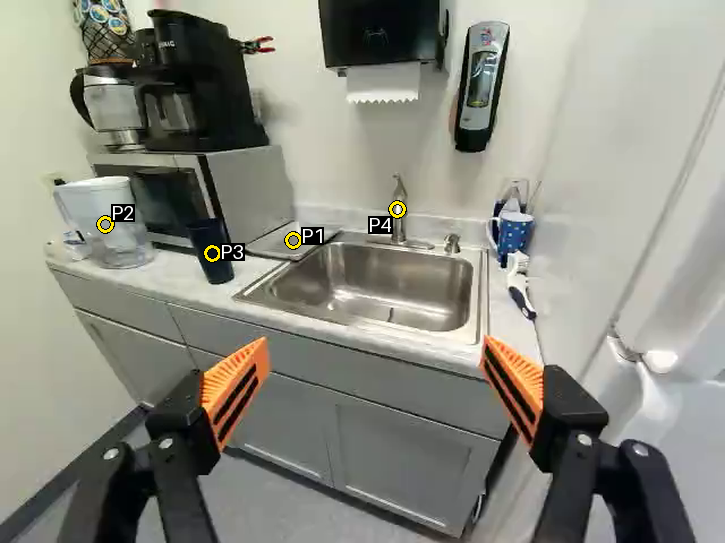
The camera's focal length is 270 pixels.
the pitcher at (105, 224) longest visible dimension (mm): 260
